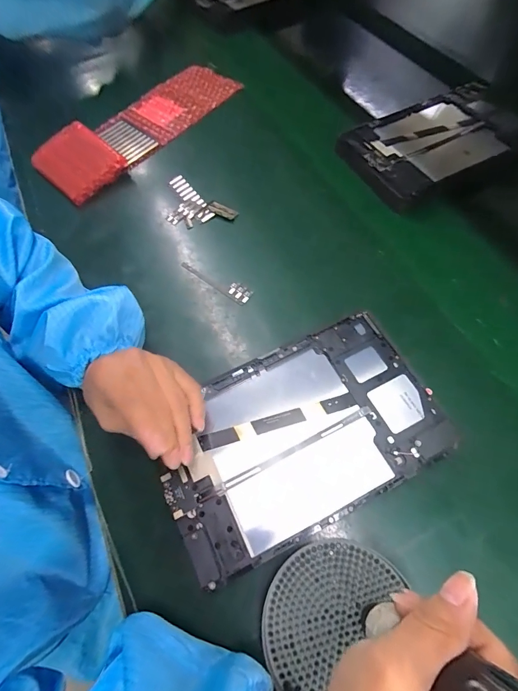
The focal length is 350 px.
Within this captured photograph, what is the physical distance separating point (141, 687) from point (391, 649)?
0.164 m

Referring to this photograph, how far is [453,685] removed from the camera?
14.9cm

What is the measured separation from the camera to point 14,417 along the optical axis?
31.1 centimetres

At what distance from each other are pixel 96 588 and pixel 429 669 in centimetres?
31.4

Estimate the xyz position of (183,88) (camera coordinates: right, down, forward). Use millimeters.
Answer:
(-128, -434, 597)

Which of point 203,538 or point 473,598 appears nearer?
point 473,598

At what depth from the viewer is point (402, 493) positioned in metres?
0.302

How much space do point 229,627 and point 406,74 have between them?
822 mm

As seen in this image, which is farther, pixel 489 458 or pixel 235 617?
pixel 489 458

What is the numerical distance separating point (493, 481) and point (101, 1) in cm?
86.2

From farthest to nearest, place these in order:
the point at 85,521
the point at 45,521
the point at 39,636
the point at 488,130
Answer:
the point at 488,130, the point at 85,521, the point at 45,521, the point at 39,636

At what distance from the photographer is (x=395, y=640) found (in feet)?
0.528

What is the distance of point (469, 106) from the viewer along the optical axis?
0.508m

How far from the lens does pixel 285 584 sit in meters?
0.275

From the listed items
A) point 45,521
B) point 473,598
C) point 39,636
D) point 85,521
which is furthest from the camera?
point 85,521

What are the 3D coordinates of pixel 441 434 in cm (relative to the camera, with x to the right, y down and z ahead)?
(15.3, 7.5, 29.6)

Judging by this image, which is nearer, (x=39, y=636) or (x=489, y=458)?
(x=39, y=636)

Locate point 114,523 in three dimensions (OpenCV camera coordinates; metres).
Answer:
(-0.128, 0.158, 0.313)

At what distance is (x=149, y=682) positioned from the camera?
0.224 m

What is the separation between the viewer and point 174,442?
0.269 metres

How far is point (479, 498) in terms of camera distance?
29.3cm

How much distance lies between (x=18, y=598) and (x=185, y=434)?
17.7cm

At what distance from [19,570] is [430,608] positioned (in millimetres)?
297
